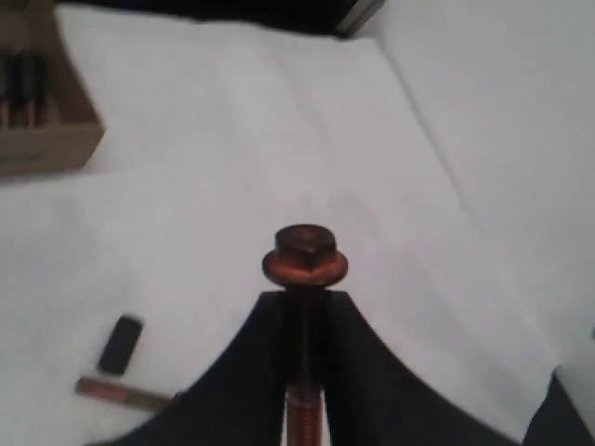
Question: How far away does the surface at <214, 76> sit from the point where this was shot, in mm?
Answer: 479

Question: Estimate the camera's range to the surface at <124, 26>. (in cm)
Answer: 43.2

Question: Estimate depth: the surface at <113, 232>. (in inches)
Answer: 13.5

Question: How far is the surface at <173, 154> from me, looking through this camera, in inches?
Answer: 16.0

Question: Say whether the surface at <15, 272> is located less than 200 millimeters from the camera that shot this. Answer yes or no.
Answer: no

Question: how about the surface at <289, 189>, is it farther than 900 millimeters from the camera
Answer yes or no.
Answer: no

